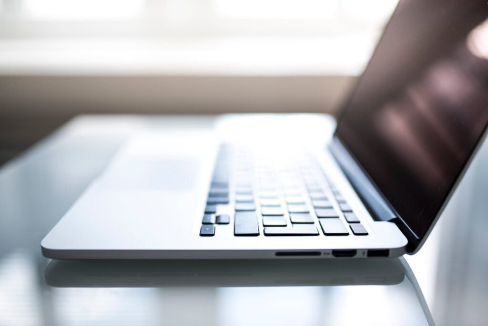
Quick one: depth of the black key at x=291, y=230?
(A) 0.908 m
(B) 1.869 m
(C) 0.441 m
(D) 3.850 m
(C)
Give me the longest visible dimension of the black key at x=291, y=230.
(A) 0.019 m
(B) 0.033 m
(B)
Could you figure out which of the laptop side port at x=297, y=253 and the keyboard at x=276, y=195 is farther away?
(A) the laptop side port
(B) the keyboard
(B)
How long is the laptop side port at x=297, y=253 please?
(A) 0.013 m
(B) 0.055 m
(C) 0.110 m
(D) 0.027 m
(D)
